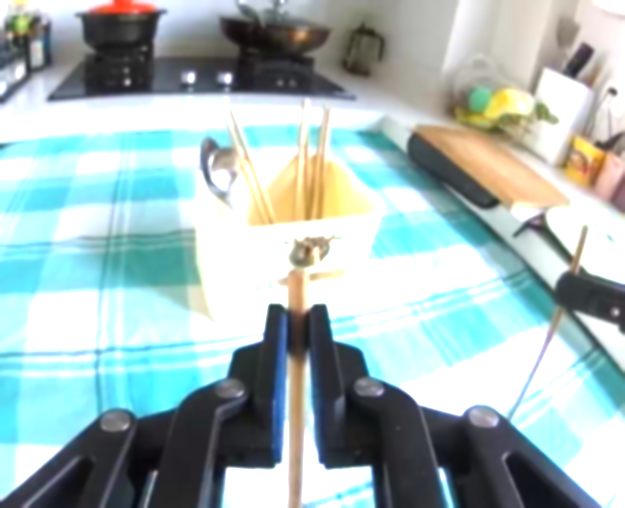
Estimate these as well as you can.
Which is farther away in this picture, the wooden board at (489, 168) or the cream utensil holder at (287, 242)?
the wooden board
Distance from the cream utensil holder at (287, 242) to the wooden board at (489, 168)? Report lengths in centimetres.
50.2 cm
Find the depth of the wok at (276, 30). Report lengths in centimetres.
77.3 cm
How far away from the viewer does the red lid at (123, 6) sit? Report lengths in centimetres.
66.1 cm
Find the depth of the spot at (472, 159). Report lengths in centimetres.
64.9 cm
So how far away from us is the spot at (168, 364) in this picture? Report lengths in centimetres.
30.9 cm
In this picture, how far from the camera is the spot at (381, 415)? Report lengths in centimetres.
7.3 cm
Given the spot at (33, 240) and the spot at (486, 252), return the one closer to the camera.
the spot at (33, 240)
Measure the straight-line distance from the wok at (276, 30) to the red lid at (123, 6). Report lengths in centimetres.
39.4 cm
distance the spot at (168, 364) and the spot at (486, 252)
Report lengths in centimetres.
48.0 cm
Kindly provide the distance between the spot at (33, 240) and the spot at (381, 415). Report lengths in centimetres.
48.2 cm
